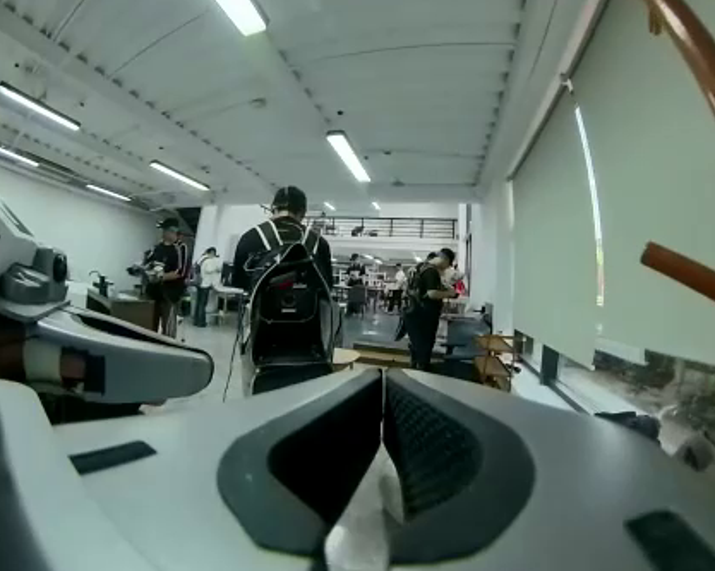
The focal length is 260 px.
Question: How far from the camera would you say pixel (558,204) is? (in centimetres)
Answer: 155.6 centimetres

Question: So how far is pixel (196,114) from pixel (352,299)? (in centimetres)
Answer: 402.0 centimetres

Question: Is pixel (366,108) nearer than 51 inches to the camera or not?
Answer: no

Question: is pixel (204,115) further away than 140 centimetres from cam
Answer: yes

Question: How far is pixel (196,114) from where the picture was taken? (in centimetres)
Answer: 247.0 centimetres

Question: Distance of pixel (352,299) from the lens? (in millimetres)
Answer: 5212 millimetres

